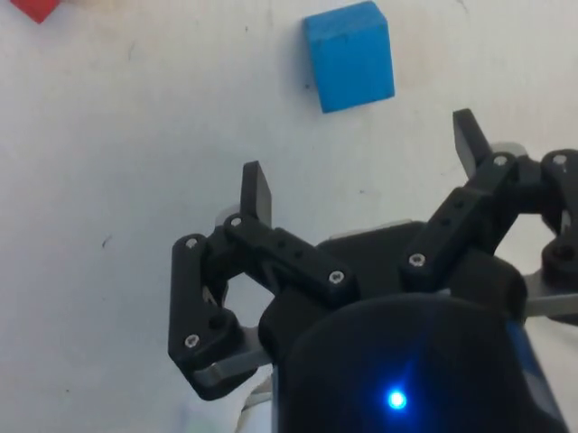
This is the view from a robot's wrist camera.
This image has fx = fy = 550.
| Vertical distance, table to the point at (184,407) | 0.0 centimeters |
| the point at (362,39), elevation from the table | 5.1 centimeters |
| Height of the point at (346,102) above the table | 5.0 centimeters |
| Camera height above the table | 38.6 centimeters |
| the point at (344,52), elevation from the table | 5.1 centimeters |
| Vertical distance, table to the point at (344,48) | 5.1 centimeters |
